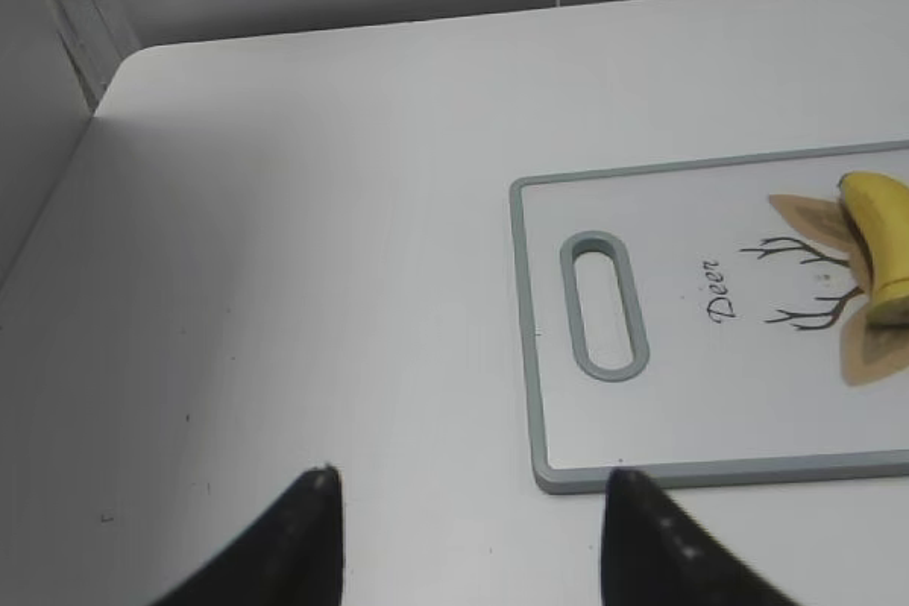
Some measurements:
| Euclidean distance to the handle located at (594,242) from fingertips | 13.8 inches |
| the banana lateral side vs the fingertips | Right |
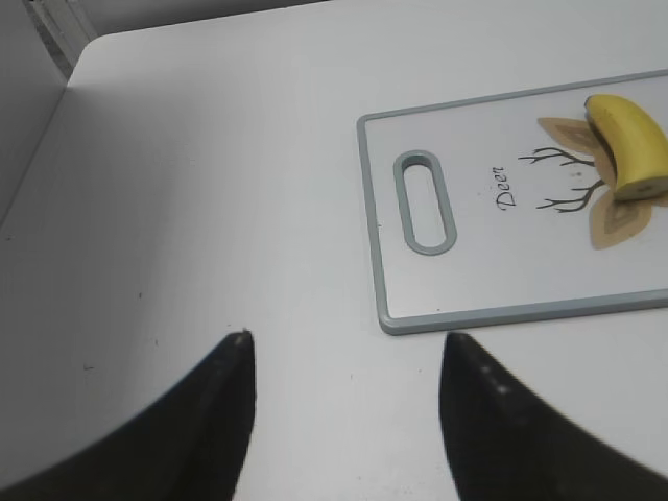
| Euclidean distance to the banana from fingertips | 14.2 inches |
